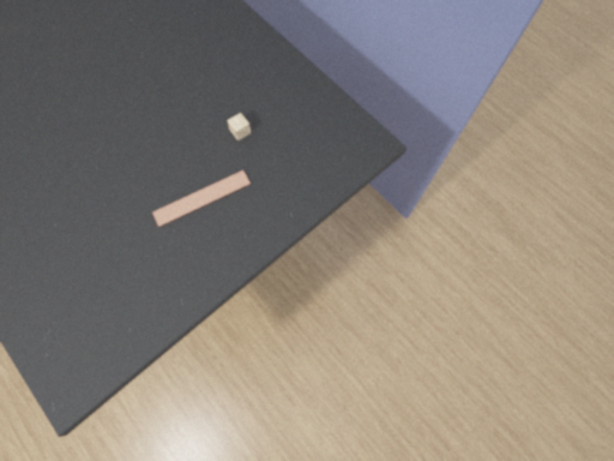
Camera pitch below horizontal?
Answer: roughly 70°
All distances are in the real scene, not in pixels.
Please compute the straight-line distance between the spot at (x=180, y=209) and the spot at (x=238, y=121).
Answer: roughly 222 mm
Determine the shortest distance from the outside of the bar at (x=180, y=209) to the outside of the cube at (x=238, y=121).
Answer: roughly 79 mm
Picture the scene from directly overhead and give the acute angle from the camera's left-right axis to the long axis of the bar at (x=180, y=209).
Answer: roughly 28°
